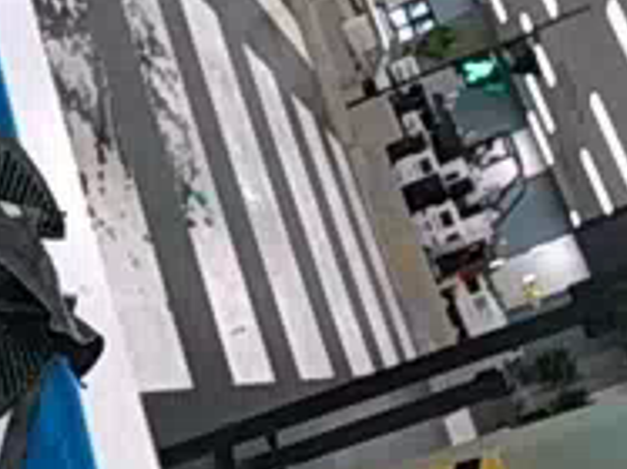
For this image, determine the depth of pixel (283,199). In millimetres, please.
4080mm
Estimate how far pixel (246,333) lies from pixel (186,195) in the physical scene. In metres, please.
0.584m
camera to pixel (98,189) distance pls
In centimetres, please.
217.7cm
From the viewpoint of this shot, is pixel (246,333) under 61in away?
Nope
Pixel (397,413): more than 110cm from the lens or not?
Yep
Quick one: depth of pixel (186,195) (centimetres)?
278.0cm
